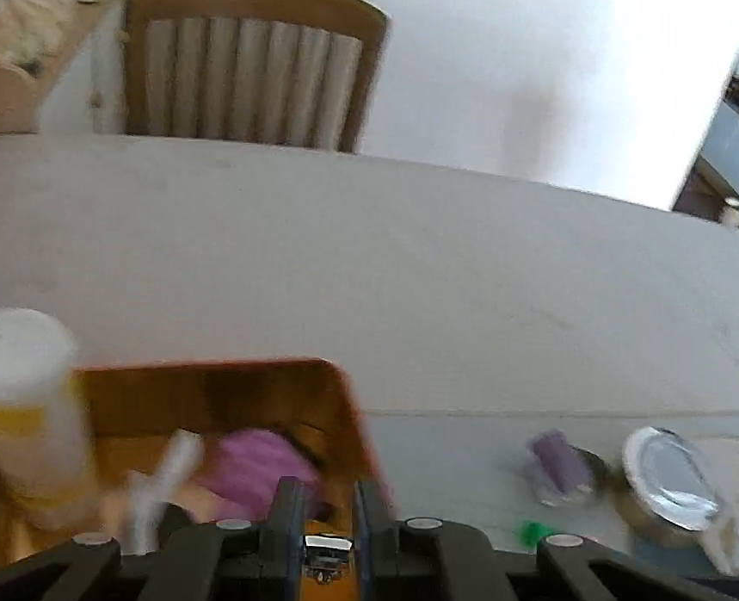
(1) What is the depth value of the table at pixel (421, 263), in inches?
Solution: About 20in from the camera.
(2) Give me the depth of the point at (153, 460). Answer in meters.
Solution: Roughly 0.31m.
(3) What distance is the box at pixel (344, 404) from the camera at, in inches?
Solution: Close to 12in.
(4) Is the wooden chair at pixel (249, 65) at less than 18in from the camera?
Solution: No.
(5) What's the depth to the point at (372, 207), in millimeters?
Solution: Looks like 546mm.
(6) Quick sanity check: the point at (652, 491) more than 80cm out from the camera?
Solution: No.
